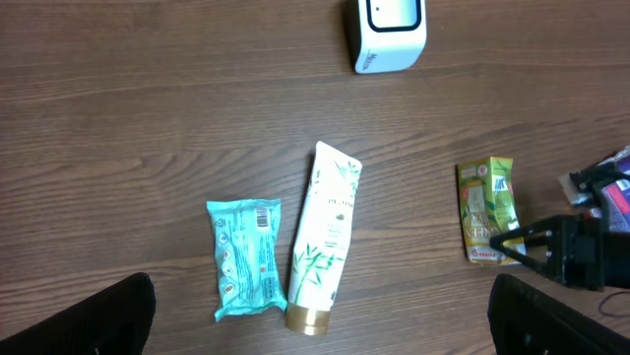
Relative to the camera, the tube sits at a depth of 14.2 inches.
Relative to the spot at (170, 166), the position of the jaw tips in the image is lower.
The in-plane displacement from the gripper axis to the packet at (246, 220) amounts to 3.2 inches to the left and 5.2 inches down.
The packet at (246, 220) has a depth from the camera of 14.5 inches.
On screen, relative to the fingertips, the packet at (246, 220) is higher.
